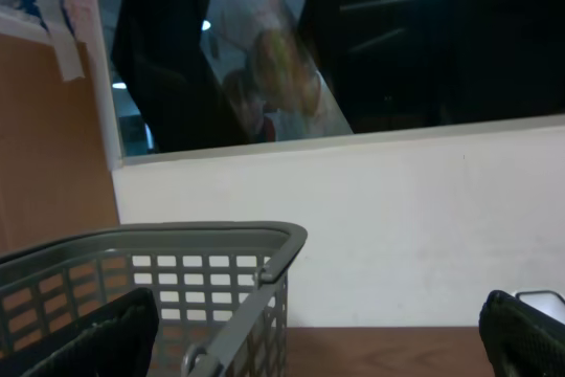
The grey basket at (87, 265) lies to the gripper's left.
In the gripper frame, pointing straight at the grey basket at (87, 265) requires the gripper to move down.
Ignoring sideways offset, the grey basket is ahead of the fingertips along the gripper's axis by 26.0 centimetres.
